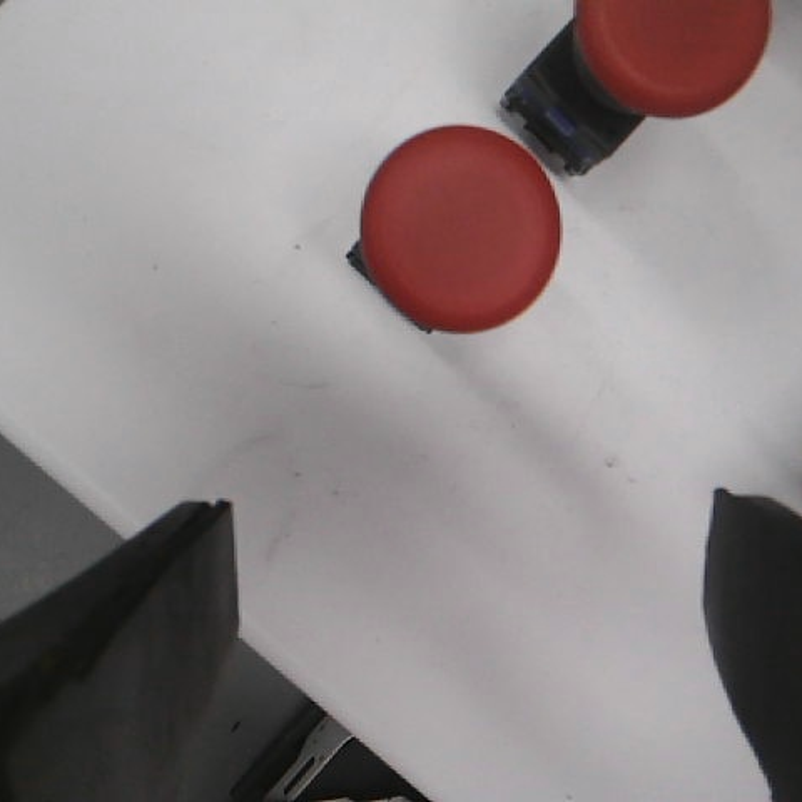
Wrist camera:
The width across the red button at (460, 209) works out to 38 millimetres.
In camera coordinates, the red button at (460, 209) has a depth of 152 millimetres.
